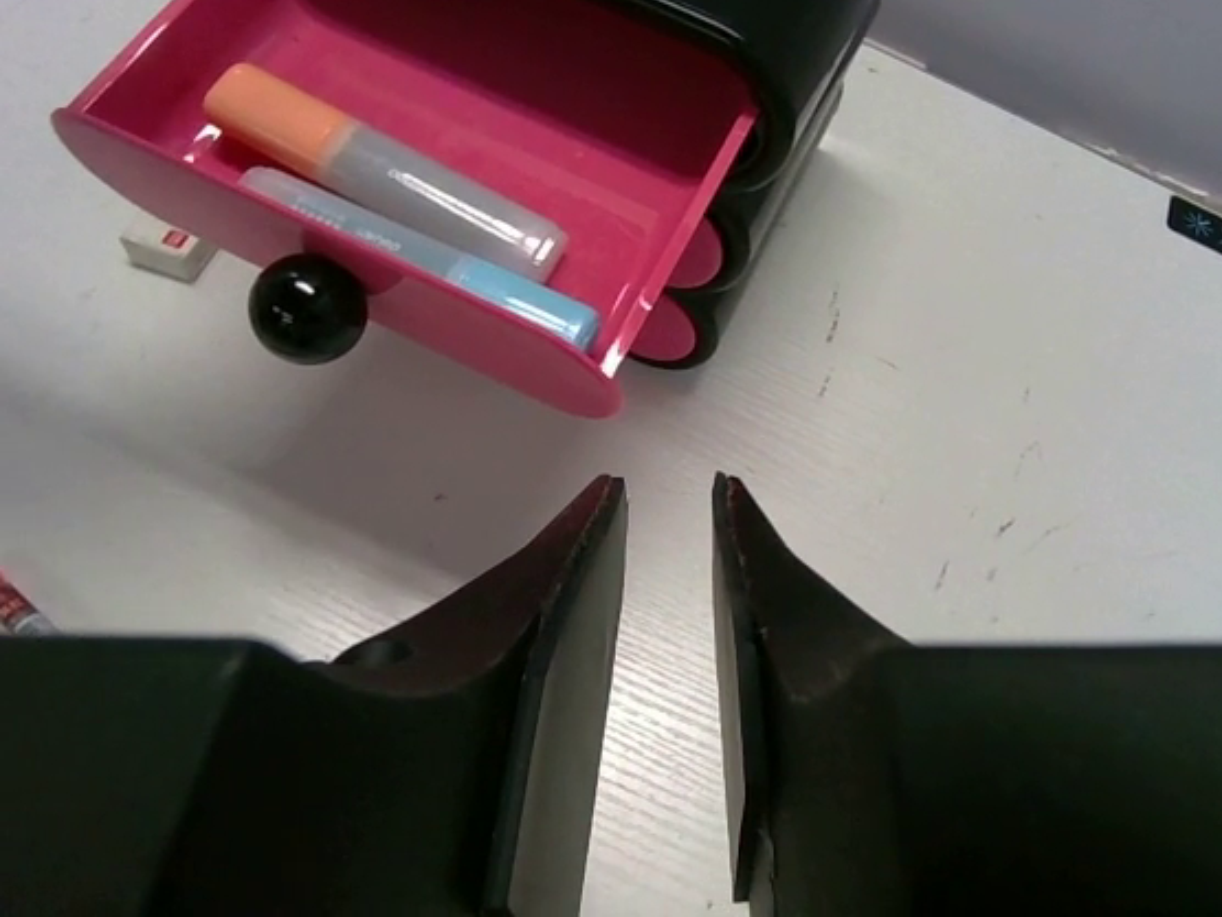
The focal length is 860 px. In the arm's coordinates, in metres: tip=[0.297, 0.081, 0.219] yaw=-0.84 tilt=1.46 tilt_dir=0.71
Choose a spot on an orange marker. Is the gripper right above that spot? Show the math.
Orange marker: at (267, 113)
Going straight down, the gripper lands at: (582, 738)
Offset right in the image ≈ -0.119 m
Offset up in the image ≈ 0.147 m
Image right, in the arm's axes = (cos(yaw), sin(yaw)) = (cos(-0.84), sin(-0.84)) = (0.667, -0.745)
Image up, in the arm's axes = (-sin(yaw), cos(yaw)) = (0.745, 0.667)
Move = offset right × image right + offset up × image up = -0.119 × (0.667, -0.745) + 0.147 × (0.745, 0.667) = (0.030, 0.187) m
Target = tip + move = (0.297, 0.081) + (0.030, 0.187) = (0.327, 0.268) m
Distance to move = √(0.030² + 0.187²) = 0.189 m
Lined up (within 0.02 m)? 0.189 ≥ 0.02, so no
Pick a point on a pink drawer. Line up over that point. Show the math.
Pink drawer: at (587, 113)
Going straight down, the gripper lands at: (582, 738)
Offset right in the image ≈ -0.024 m
Offset up in the image ≈ 0.172 m
Image right, in the arm's axes = (cos(yaw), sin(yaw)) = (cos(-0.84), sin(-0.84)) = (0.667, -0.745)
Image up, in the arm's axes = (-sin(yaw), cos(yaw)) = (0.745, 0.667)
Move = offset right × image right + offset up × image up = -0.024 × (0.667, -0.745) + 0.172 × (0.745, 0.667) = (0.112, 0.133) m
Target = tip + move = (0.297, 0.081) + (0.112, 0.133) = (0.409, 0.214) m
Distance to move = √(0.112² + 0.133²) = 0.174 m
Lined up before the move (within 0.02 m)? 0.174 ≥ 0.02, so no
